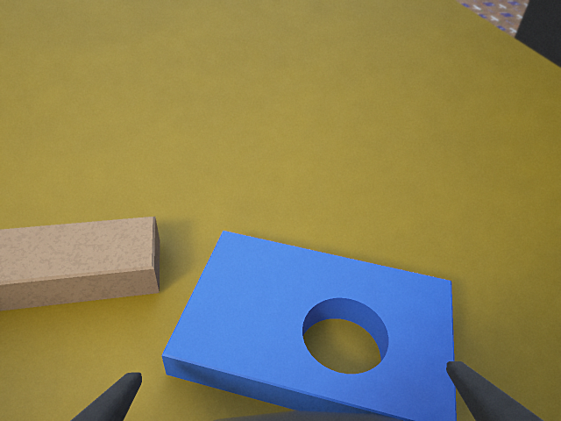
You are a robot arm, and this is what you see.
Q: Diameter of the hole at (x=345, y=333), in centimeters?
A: 2.7 cm.
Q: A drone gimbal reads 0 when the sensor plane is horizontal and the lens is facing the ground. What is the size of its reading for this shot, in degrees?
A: 47 deg.
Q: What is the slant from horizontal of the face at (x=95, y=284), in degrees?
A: 90 deg.
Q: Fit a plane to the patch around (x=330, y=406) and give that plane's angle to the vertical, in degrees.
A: 0 deg.
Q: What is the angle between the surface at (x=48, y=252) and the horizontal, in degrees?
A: 0 deg.
